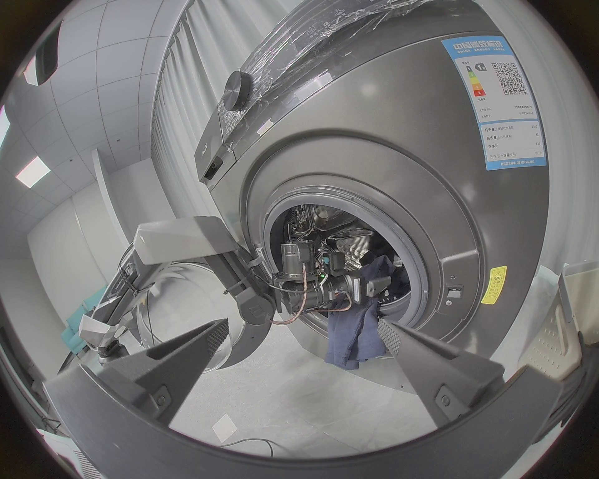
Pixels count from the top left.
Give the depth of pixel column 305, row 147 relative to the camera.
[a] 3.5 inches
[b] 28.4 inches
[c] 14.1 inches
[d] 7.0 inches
d

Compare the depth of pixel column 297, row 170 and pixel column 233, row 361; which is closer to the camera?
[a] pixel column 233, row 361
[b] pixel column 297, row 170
b

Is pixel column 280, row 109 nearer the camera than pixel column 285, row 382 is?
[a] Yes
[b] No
a

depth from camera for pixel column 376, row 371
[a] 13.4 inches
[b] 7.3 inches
a

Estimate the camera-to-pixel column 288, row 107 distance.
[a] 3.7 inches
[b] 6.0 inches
b

